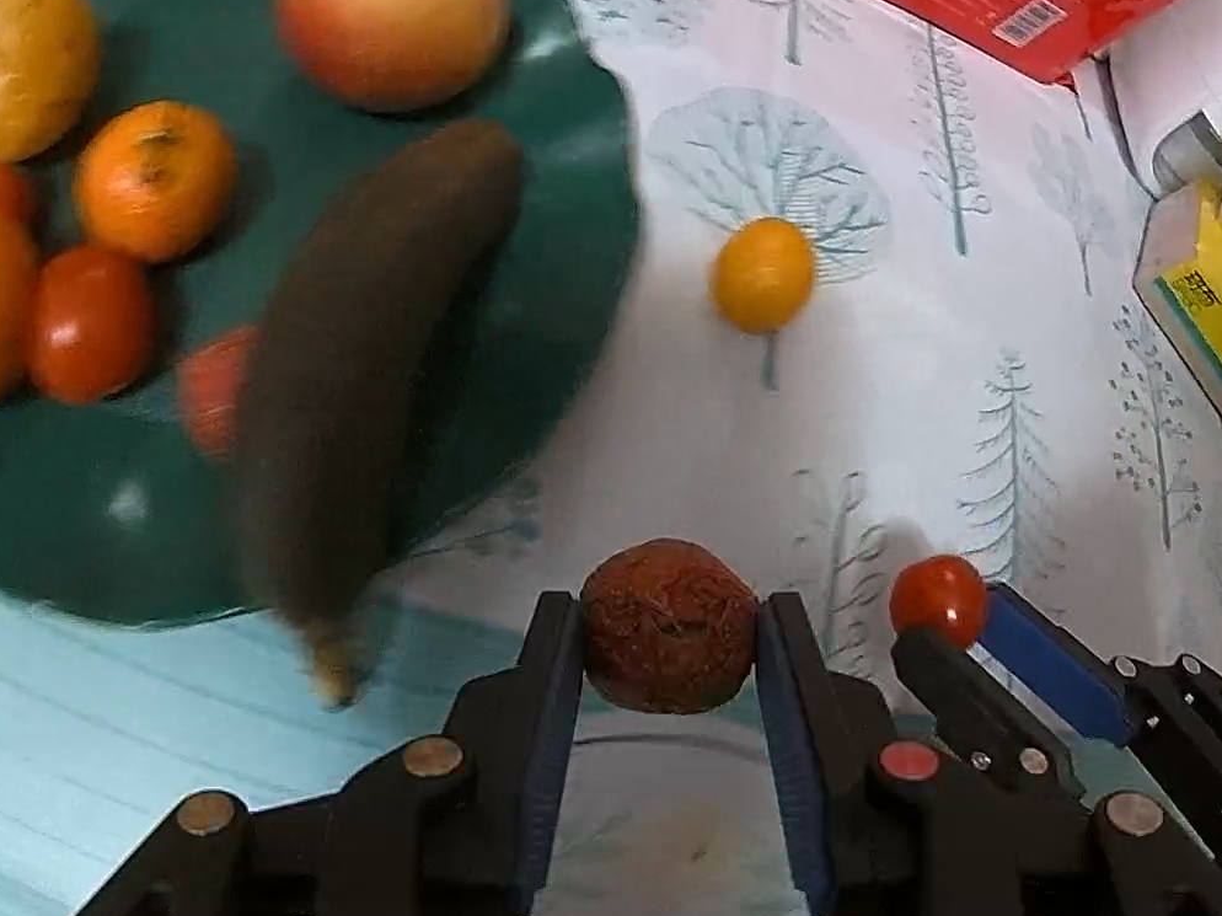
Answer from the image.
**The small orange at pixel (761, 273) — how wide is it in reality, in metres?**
approx. 0.029 m

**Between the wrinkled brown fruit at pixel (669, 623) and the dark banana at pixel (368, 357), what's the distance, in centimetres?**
approx. 7.2 cm

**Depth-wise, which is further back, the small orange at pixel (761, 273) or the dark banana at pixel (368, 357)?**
the small orange

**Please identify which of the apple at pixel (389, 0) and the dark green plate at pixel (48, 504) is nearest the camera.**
the dark green plate

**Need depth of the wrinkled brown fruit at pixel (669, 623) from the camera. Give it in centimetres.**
approx. 11.7 cm

